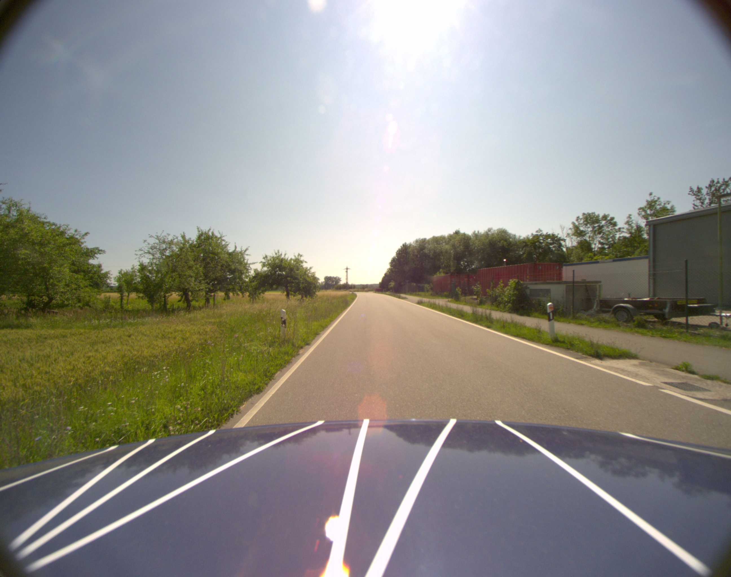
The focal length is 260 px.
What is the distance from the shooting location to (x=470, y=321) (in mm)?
11465

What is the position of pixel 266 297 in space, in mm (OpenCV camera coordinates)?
(-11162, 722, 28513)

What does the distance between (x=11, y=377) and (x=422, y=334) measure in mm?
8942

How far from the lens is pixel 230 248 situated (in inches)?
995

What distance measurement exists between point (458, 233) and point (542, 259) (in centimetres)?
2399

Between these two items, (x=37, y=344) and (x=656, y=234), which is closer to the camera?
(x=37, y=344)

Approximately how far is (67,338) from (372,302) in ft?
77.5

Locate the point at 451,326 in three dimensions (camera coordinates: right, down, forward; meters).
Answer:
(3.52, 1.48, 10.66)

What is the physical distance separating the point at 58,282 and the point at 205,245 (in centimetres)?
1080

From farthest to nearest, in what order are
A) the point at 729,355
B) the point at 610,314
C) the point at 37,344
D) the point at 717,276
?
1. the point at 717,276
2. the point at 610,314
3. the point at 37,344
4. the point at 729,355

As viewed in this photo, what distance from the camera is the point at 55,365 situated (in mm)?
4324

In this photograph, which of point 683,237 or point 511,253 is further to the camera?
point 511,253

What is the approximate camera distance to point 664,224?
1312cm

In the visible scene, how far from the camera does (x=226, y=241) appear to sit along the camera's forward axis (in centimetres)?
2784

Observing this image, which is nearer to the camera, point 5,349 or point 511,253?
point 5,349

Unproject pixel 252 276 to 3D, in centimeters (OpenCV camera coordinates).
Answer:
(-1150, -150, 2579)

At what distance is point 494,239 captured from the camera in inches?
2215

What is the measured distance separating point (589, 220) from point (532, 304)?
5369 cm

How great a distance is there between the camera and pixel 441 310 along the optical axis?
1654cm

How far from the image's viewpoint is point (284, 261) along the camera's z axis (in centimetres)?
2484

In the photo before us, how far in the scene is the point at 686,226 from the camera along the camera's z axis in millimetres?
12403

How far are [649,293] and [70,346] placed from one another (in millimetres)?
24120

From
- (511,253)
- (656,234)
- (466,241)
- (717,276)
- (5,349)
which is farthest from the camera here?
(466,241)
